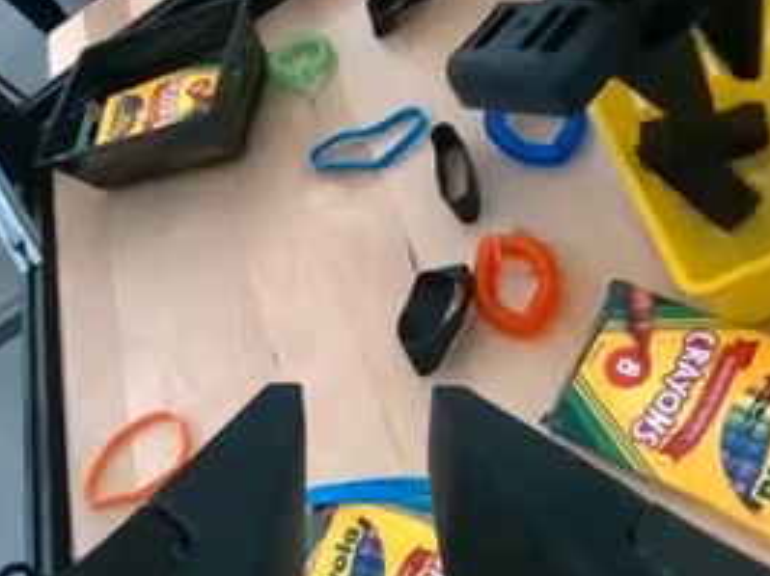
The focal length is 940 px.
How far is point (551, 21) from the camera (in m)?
0.31
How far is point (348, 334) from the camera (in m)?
0.48
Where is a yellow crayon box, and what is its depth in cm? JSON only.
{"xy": [739, 418], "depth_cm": 33.8}
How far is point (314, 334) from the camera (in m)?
0.49
